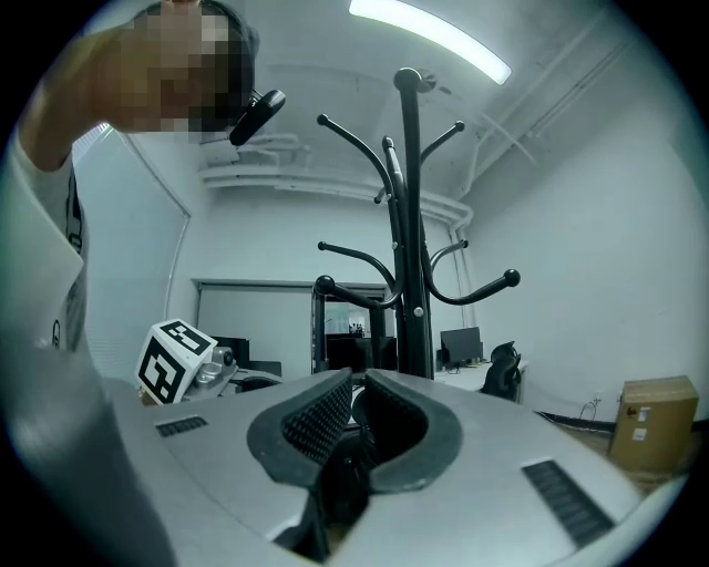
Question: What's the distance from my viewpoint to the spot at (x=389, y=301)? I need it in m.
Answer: Close to 0.21 m.

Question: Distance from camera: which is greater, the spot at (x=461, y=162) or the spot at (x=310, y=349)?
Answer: It's the spot at (x=461, y=162).

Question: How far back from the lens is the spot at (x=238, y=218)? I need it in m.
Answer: Depth: 1.67 m.

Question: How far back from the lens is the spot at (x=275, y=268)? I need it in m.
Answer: Estimated at 1.65 m.

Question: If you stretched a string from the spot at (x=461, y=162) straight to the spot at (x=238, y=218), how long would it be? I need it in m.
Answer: It's about 3.28 m.

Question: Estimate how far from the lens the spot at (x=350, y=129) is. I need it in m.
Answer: The depth is 1.60 m.

